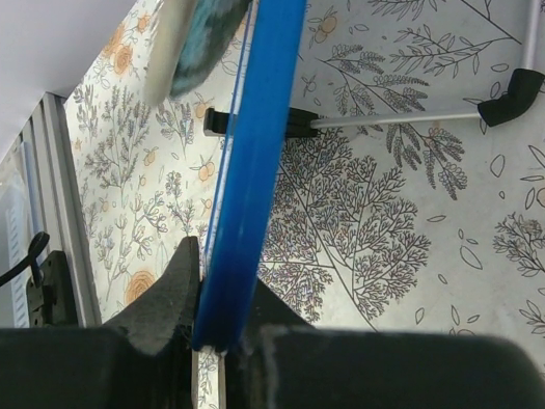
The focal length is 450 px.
- pixel (223, 305) depth from viewpoint (m): 0.07
- sensor-to-pixel (434, 2) distance (m): 0.22
- estimated depth of pixel (270, 255) (m): 0.26
- greater camera distance (pixel (456, 103), pixel (97, 156)): pixel (97, 156)
